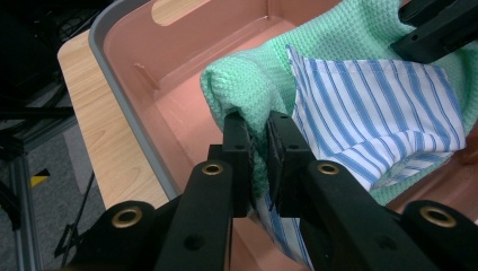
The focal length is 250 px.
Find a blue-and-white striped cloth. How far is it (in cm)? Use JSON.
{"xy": [377, 115], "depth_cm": 13.6}
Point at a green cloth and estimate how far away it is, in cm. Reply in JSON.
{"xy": [248, 84], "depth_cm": 10.1}
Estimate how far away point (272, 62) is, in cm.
13.2
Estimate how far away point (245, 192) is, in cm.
8.5
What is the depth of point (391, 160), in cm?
12.1
